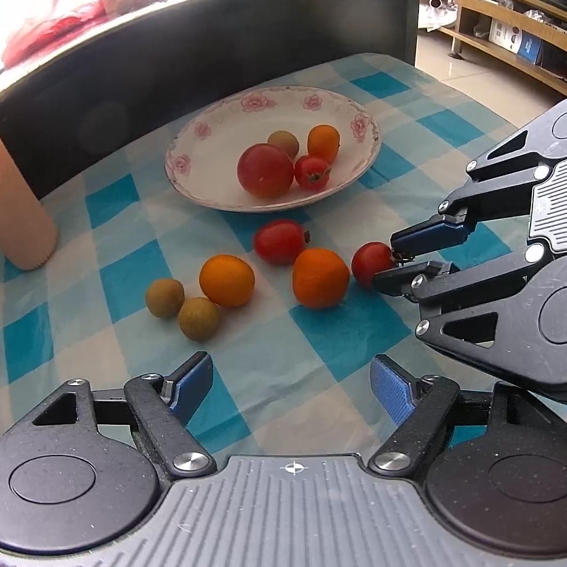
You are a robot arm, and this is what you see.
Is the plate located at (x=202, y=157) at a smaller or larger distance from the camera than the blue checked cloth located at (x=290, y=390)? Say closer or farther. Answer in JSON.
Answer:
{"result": "farther"}
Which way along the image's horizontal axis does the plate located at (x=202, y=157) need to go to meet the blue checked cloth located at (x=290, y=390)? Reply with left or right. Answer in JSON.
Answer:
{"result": "right"}
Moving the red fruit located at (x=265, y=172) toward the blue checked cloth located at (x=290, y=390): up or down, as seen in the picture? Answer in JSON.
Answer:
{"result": "down"}
